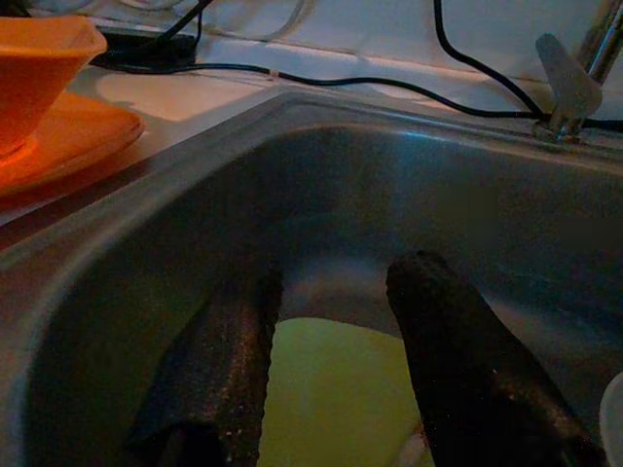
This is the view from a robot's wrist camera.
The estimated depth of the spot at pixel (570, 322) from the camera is 36 cm.
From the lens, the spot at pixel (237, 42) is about 45 cm away.
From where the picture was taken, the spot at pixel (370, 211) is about 37 cm away.
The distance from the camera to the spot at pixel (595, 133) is 37 cm.
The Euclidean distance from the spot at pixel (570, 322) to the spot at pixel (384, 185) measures 21 cm.
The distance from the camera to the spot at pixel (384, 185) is 36 cm.
